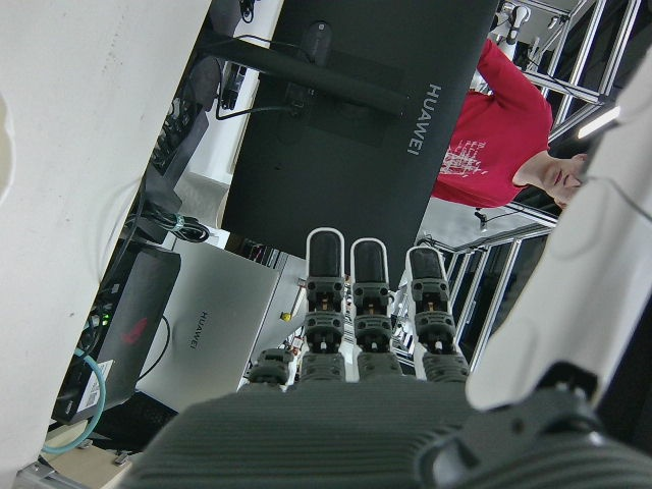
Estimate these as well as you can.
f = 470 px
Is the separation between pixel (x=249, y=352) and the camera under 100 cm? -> Yes.
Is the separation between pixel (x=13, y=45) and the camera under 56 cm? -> Yes.
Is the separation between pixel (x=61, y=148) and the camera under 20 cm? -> No.
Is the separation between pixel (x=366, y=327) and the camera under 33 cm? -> Yes.
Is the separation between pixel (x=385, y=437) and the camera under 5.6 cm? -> No.
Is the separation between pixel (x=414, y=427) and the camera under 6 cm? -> No.
